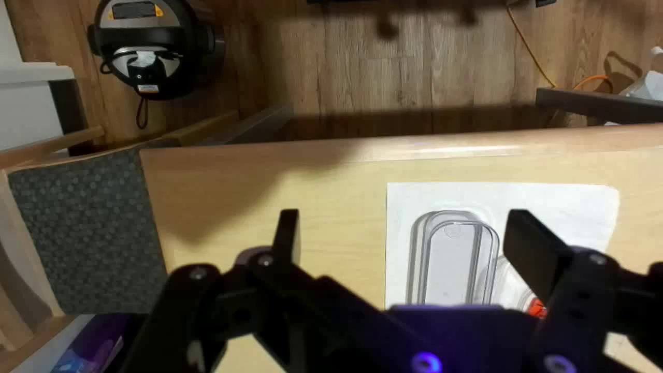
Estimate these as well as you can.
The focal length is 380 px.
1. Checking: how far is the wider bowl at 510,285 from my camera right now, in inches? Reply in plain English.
From where the picture was taken, the wider bowl at 510,285 is about 20.1 in away.
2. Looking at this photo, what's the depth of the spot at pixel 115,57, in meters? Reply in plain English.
The distance from the camera to the spot at pixel 115,57 is 0.958 m.
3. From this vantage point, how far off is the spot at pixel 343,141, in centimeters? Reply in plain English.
Measured from the camera, the spot at pixel 343,141 is 48.6 cm away.
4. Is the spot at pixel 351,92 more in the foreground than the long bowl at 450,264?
No
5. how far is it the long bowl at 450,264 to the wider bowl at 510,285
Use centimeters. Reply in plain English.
The Euclidean distance from the long bowl at 450,264 to the wider bowl at 510,285 measures 8.6 cm.
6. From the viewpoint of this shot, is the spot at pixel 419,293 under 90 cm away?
Yes
